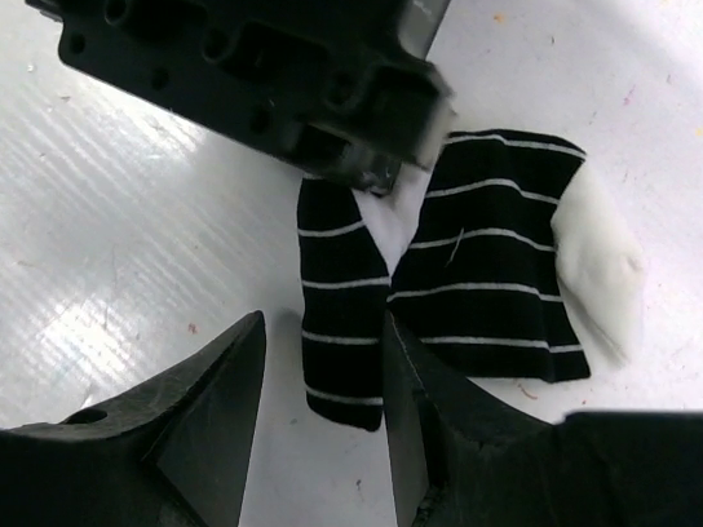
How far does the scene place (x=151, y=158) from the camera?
164 millimetres

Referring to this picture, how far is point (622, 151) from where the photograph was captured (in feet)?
0.63

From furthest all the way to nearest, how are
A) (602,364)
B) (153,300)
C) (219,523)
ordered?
(602,364)
(153,300)
(219,523)

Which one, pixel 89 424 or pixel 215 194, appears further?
pixel 215 194

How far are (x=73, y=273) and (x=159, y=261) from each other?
27mm

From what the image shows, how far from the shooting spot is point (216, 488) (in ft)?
0.31

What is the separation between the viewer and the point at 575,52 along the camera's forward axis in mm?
192

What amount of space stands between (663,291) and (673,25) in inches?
4.10

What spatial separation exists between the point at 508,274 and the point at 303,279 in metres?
0.07

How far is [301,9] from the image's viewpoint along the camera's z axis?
0.06m

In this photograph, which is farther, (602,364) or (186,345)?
(602,364)

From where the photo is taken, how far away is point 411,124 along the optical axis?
6.5 cm

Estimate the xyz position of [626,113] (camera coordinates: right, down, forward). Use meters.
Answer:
(0.104, -0.057, 0.193)

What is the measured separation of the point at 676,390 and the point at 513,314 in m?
0.08

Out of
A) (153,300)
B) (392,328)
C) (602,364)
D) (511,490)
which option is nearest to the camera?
(511,490)

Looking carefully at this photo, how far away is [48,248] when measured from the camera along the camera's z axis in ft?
0.51

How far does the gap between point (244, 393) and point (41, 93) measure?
0.12 meters

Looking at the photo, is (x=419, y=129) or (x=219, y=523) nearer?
(x=419, y=129)

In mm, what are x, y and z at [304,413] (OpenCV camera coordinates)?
(-15, 49, 165)

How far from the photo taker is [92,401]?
15.5cm

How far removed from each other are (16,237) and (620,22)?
229 millimetres

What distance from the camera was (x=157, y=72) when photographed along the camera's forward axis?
0.08 m

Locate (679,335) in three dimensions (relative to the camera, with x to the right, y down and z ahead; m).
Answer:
(0.121, 0.027, 0.189)
